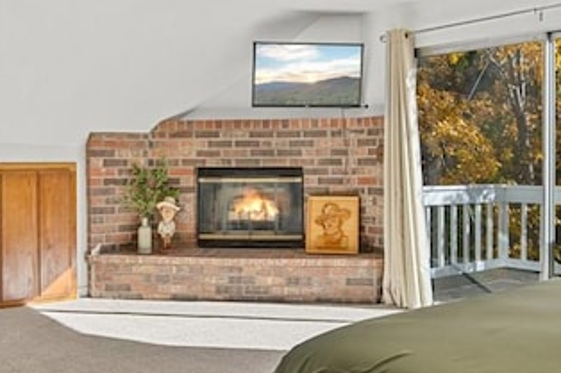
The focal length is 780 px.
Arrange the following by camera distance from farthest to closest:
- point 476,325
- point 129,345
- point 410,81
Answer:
point 410,81
point 129,345
point 476,325

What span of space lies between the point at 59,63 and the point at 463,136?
2988 millimetres

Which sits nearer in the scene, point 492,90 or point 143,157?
point 492,90

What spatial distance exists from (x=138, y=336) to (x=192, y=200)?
179 centimetres

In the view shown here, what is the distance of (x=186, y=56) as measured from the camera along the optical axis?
6.07 metres

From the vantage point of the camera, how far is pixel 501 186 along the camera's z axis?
5.45 meters

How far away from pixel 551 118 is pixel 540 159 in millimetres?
279

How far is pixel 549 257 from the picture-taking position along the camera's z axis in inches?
198

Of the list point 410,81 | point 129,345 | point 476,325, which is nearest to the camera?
point 476,325

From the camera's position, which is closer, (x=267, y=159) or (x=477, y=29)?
(x=477, y=29)

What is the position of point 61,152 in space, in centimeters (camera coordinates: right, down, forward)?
(-172, -27, 608)

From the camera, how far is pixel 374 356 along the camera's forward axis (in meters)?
1.83

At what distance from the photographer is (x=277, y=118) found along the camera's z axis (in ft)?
20.7

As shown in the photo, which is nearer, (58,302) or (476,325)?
(476,325)

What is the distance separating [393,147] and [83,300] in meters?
2.67

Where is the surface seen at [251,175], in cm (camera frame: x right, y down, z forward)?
(-24, -9, 638)

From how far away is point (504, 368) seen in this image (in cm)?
165

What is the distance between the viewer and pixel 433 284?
5944 mm

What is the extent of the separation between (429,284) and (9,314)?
9.89 feet

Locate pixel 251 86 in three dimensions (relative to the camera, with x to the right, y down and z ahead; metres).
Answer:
(-0.24, -0.82, 6.33)

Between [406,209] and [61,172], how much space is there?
2.67m

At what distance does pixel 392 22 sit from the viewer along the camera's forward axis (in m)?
5.86

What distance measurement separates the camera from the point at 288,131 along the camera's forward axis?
6291 millimetres
